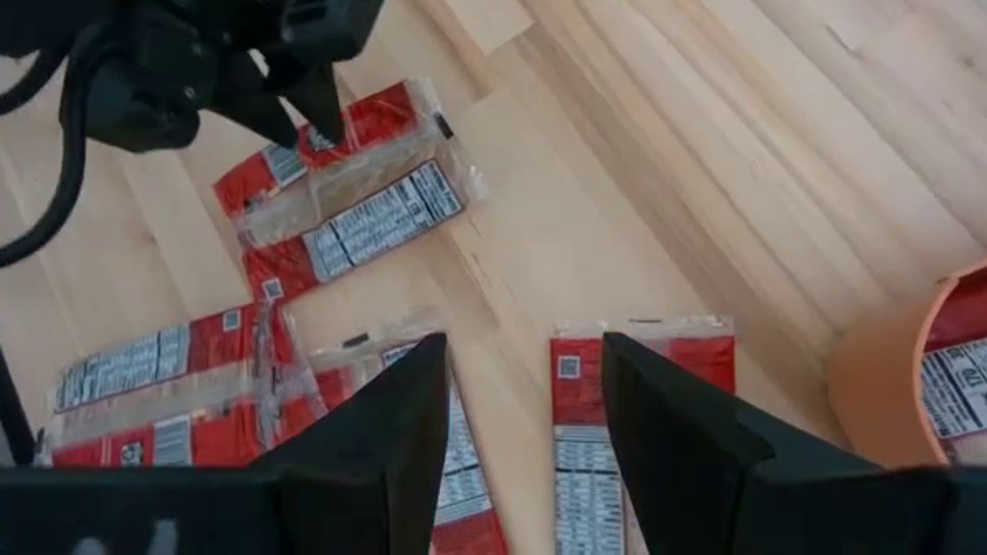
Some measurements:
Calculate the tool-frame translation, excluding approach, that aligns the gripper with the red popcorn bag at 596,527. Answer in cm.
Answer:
Shift 5.6 cm to the right and 19.1 cm down.
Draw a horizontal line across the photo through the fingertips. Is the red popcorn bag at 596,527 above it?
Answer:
No.
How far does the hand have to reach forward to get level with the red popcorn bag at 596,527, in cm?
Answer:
Still 13.4 cm.
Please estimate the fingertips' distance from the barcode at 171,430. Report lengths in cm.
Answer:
Close to 31.7 cm.
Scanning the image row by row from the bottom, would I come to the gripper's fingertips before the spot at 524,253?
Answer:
Yes.
